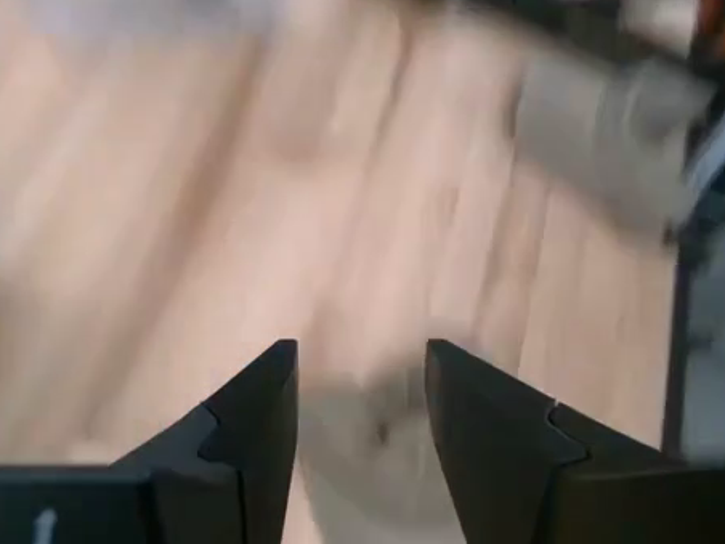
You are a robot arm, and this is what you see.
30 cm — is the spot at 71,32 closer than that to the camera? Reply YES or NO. NO
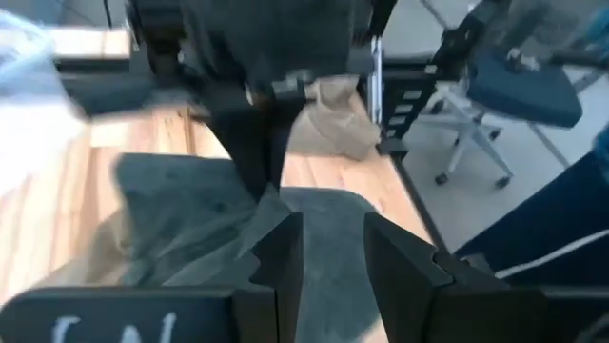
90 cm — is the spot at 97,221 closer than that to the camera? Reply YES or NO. YES
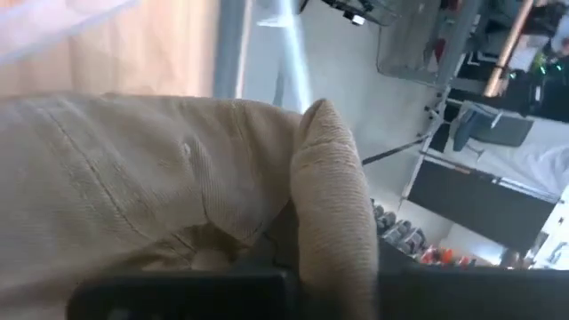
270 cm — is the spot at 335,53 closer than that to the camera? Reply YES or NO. YES
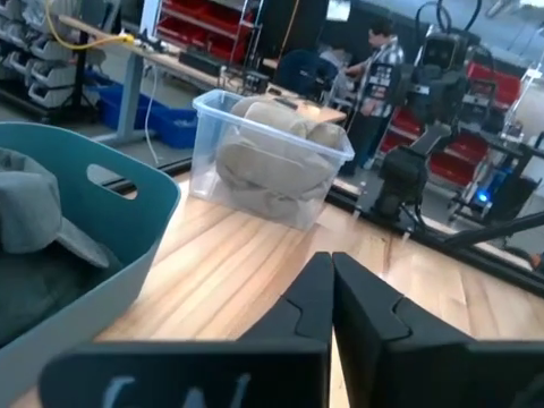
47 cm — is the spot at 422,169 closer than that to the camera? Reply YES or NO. NO
